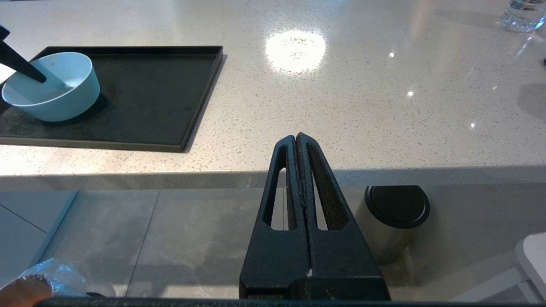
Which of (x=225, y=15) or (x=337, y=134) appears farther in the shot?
(x=225, y=15)

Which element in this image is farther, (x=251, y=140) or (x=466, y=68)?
(x=466, y=68)

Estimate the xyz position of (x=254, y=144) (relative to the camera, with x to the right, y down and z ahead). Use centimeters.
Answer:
(-2.7, -1.5, 34.2)

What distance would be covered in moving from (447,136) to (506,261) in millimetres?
428

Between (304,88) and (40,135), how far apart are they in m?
0.375

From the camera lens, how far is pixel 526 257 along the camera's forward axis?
1.137 ft

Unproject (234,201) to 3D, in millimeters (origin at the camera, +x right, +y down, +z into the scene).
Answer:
(-174, 189, 1156)

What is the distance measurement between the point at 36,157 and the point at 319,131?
363 millimetres

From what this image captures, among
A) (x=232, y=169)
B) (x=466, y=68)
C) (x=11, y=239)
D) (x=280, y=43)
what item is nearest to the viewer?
(x=232, y=169)

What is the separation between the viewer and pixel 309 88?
410mm

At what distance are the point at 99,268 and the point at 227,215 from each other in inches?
19.73

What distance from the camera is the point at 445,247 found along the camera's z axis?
0.785 meters

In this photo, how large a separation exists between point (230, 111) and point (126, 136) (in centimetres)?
14.1

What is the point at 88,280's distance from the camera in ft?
3.225

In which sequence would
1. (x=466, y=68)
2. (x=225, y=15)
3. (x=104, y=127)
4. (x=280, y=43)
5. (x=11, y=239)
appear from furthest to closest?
(x=11, y=239), (x=225, y=15), (x=280, y=43), (x=466, y=68), (x=104, y=127)

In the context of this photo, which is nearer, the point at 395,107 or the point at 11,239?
the point at 395,107

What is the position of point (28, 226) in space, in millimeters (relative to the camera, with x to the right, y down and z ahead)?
(-857, 237, 933)

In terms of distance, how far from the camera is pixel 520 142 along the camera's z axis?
1.087 ft

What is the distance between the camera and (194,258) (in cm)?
101.8

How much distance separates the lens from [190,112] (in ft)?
1.254

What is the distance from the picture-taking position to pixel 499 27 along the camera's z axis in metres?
0.496

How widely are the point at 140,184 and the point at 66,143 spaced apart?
0.394ft

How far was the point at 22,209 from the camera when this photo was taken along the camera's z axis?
0.913 meters
